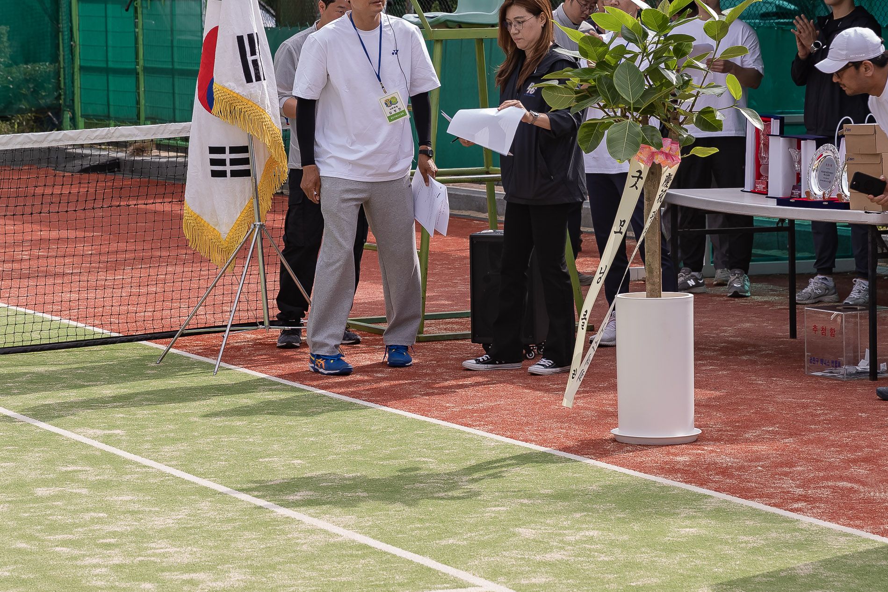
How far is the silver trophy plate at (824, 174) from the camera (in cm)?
1322.4
